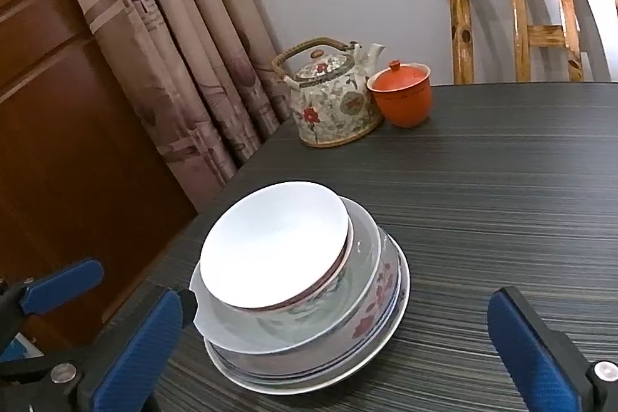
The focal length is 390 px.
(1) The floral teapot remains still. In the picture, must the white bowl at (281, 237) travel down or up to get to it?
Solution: up
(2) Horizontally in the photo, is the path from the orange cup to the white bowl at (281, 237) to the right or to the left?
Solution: left
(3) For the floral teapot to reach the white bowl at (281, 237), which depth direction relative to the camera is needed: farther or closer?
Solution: closer
